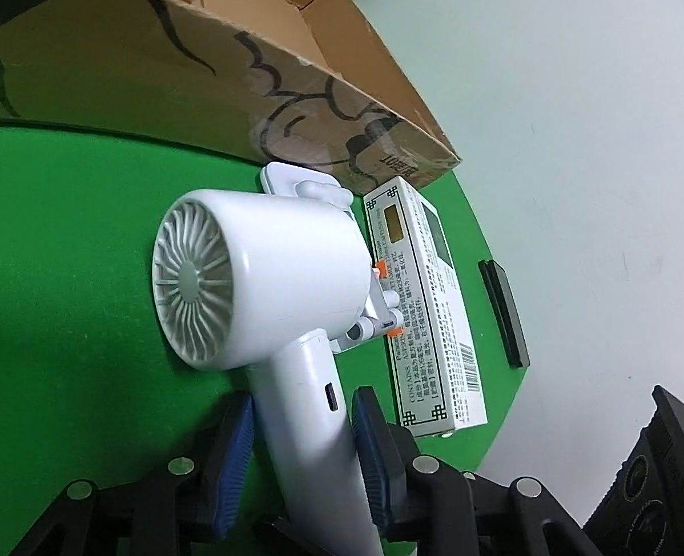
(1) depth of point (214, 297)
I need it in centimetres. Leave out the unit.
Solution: 8.8
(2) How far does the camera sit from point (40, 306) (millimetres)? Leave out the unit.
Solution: 77
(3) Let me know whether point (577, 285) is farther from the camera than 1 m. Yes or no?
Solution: No.
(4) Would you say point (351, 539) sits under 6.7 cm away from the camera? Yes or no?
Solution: No.
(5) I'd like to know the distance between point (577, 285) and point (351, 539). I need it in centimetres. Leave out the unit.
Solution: 70.9
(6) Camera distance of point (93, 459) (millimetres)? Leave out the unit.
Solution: 73
